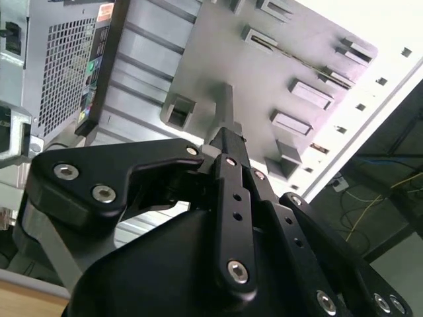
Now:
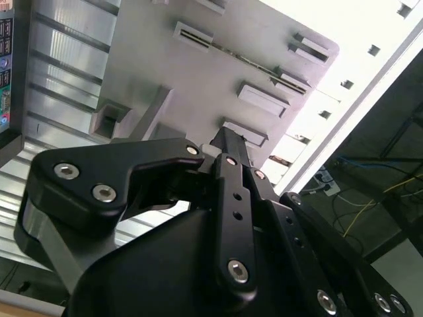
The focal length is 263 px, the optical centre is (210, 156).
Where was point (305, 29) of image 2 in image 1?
[350, 35]
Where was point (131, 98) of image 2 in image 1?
[198, 93]
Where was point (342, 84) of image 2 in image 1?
[377, 81]
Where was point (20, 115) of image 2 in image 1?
[99, 108]
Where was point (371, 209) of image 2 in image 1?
[378, 204]
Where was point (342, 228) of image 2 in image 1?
[350, 223]
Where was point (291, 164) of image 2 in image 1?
[328, 151]
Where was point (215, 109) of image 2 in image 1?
[269, 102]
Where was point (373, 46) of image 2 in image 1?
[405, 49]
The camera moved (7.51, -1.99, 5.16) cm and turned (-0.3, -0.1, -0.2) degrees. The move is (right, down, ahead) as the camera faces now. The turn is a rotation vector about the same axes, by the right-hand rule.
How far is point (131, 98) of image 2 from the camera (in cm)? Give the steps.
In image 1: (198, 93)
Lens distortion: small
With the camera's turn undone = (198, 93) rotated by (0.3, 0.1, 0.2) degrees = (199, 92)
Parallax in x = 199 − 131 = 68 px
Pixels from centre = 199 − 210 = -11 px
Depth = (focal length × move right − pixels from centre × move ahead) / parallax = (263 × 7.51 − (-11) × 5.16) / 68 = (1975.13 − (-56.76)) / 68 = 2031.89 / 68 = 29.9 cm
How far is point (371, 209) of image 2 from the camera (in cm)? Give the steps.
In image 1: (378, 204)
Lens distortion: small
With the camera's turn undone = (378, 204) rotated by (0.3, 0.1, 0.2) degrees = (378, 203)
Parallax in x = 378 − 371 = 7 px, too small to triangulate
Estimated depth ≈ 145.2 cm
